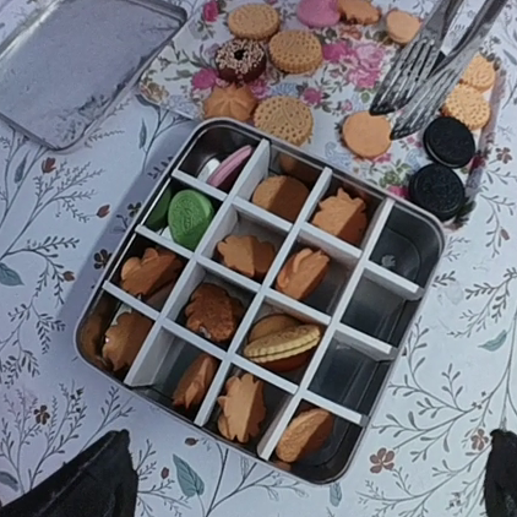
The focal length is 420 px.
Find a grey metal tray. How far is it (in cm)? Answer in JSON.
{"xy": [365, 304], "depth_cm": 29.7}
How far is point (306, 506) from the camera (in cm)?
25.2
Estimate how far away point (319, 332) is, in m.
0.24
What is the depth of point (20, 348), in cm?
26.0
